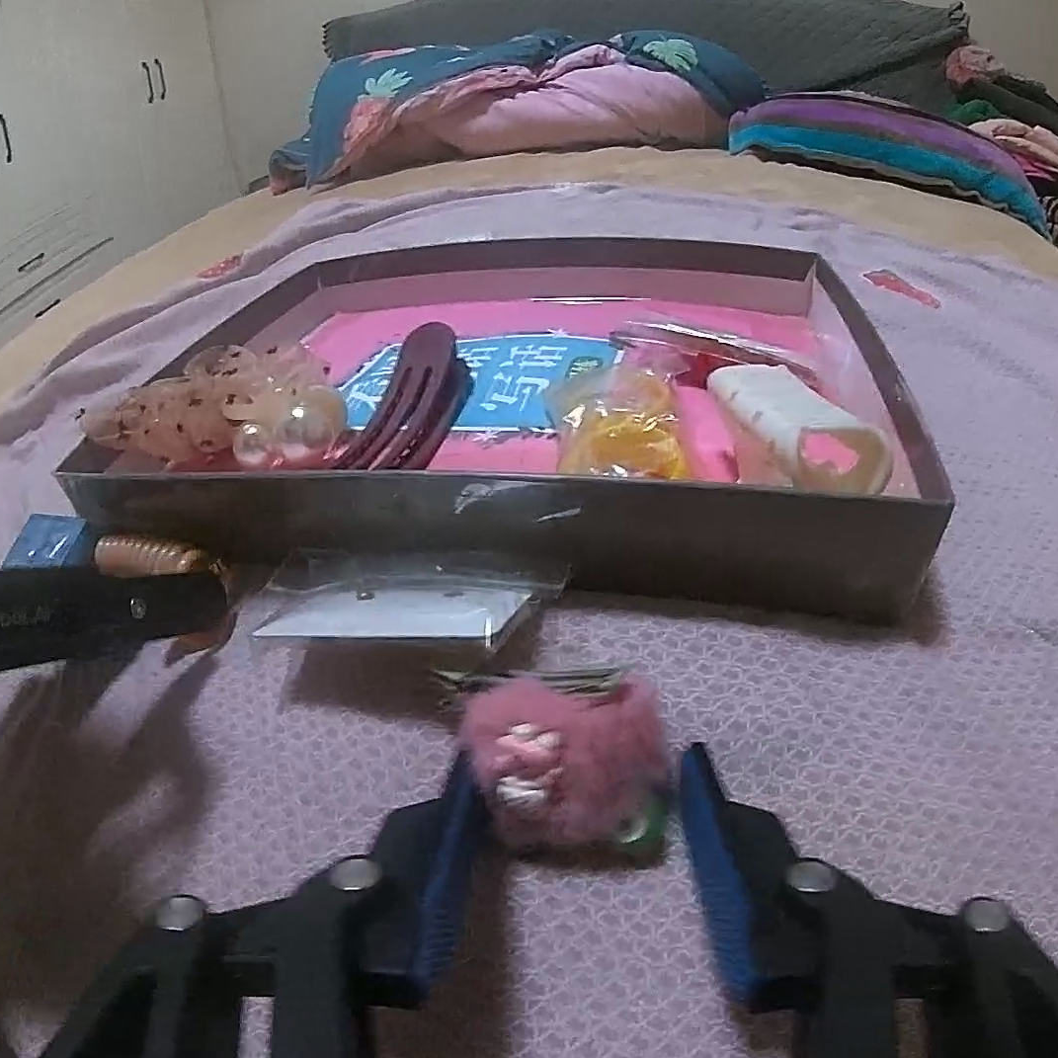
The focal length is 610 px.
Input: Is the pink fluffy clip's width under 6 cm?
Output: Yes.
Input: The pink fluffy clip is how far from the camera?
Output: 10.3 cm.
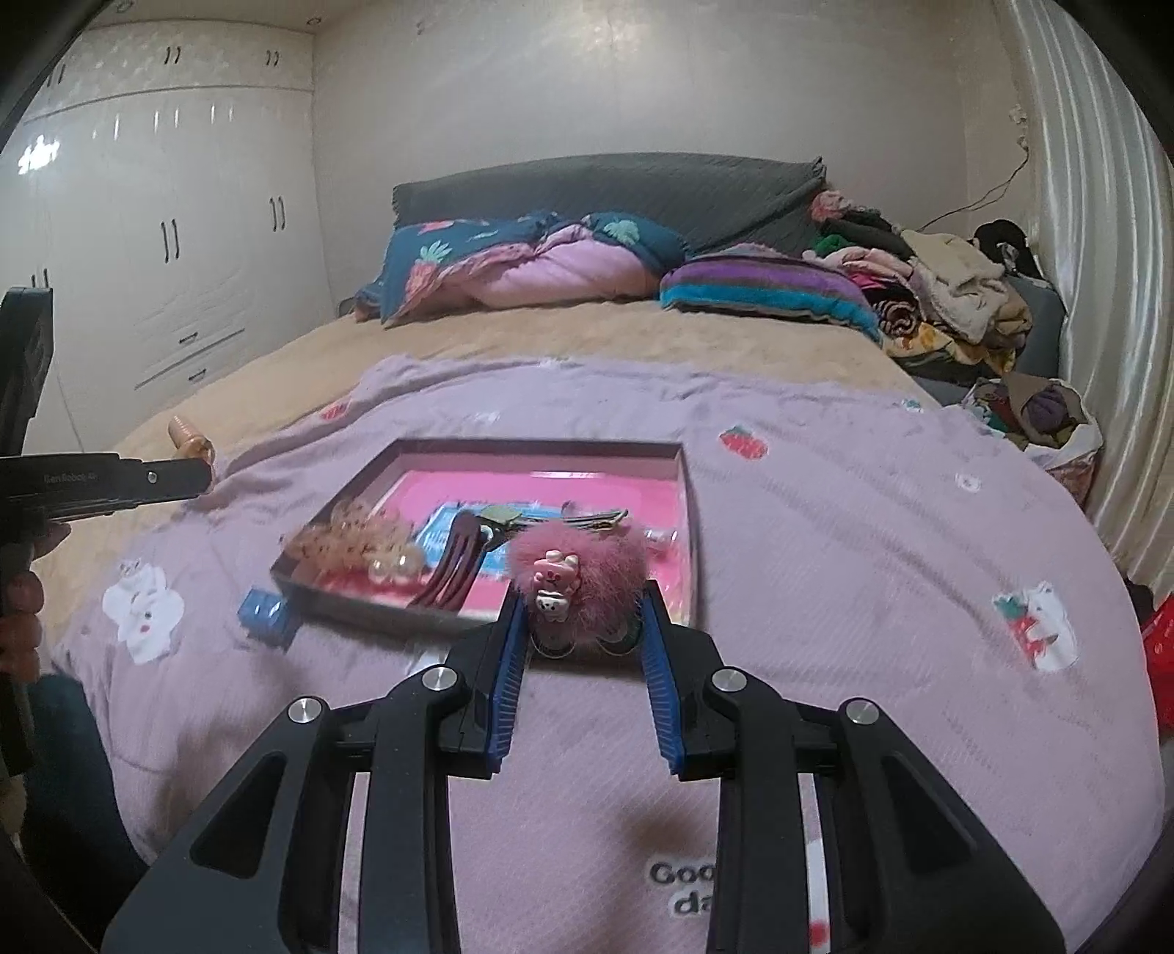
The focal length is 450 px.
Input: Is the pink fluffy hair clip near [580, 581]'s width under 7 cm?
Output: Yes.
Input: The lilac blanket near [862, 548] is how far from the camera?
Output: 31.2 cm.
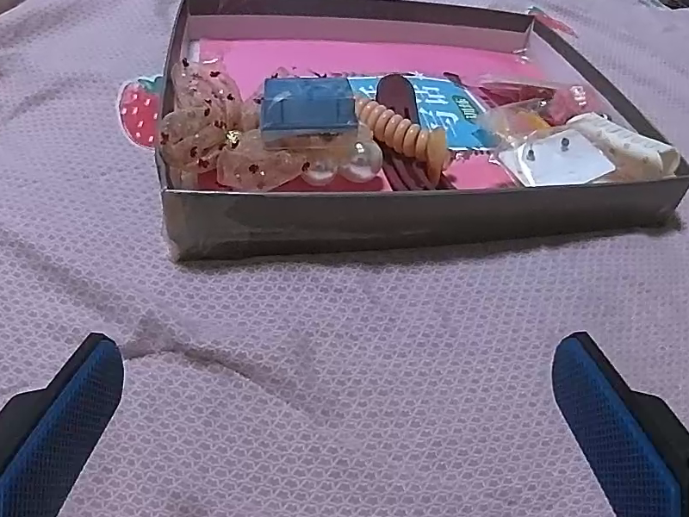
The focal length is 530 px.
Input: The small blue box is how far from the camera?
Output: 23.4 cm.
